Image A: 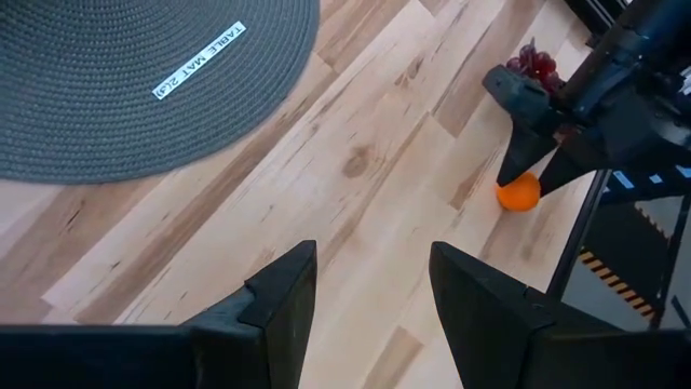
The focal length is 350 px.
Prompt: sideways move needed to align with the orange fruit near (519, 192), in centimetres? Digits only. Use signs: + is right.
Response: 16.1

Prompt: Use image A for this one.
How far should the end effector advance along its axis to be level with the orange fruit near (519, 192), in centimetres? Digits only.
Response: 23.4

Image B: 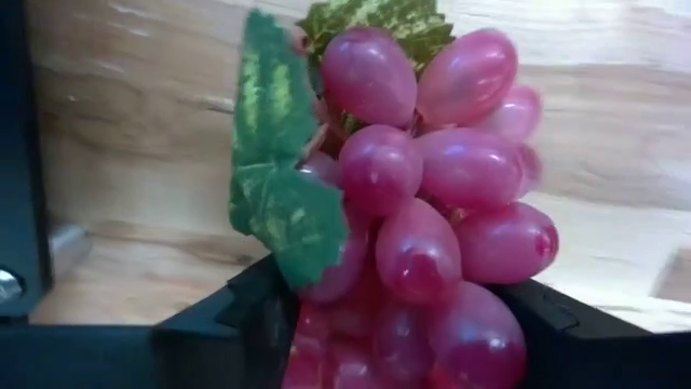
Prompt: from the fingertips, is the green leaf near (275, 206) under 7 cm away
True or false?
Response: True

